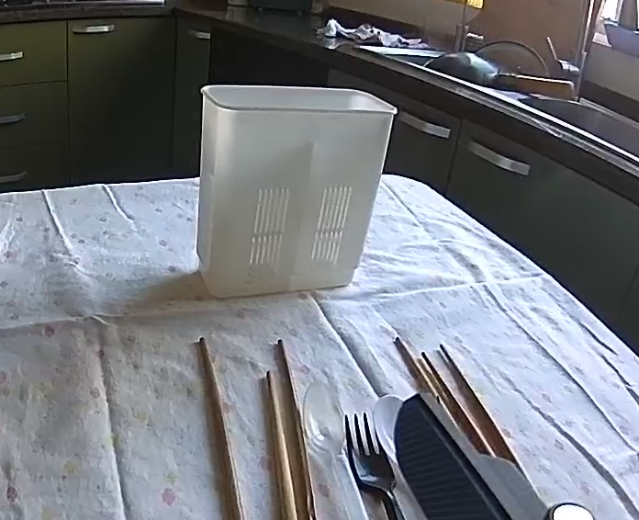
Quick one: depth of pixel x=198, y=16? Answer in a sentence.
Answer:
Along the camera's viewing axis, pixel x=198, y=16 is 66.8 in out.
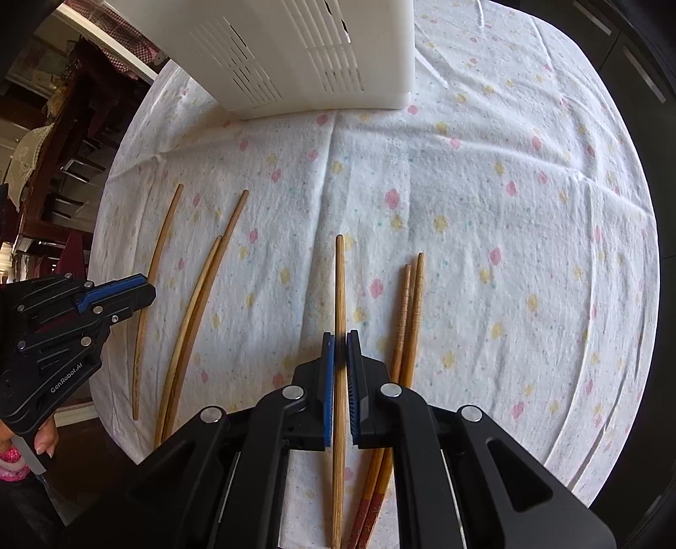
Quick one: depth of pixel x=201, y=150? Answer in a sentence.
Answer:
Along the camera's viewing axis, pixel x=201, y=150 is 6.9 in out.
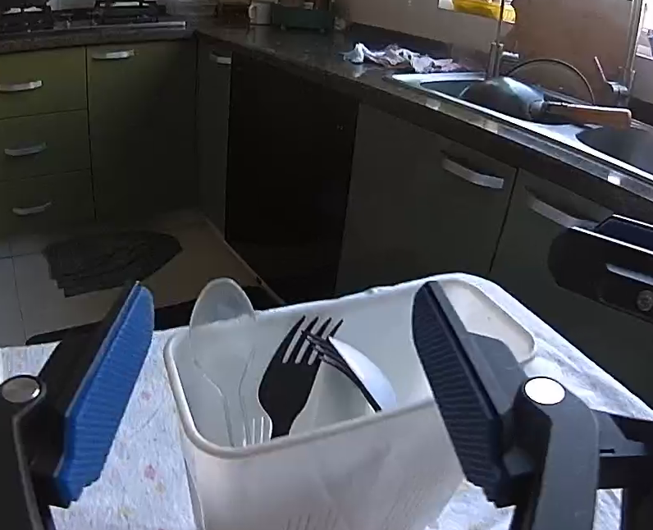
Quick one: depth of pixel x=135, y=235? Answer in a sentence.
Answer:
Along the camera's viewing axis, pixel x=135, y=235 is 73.4 in out.
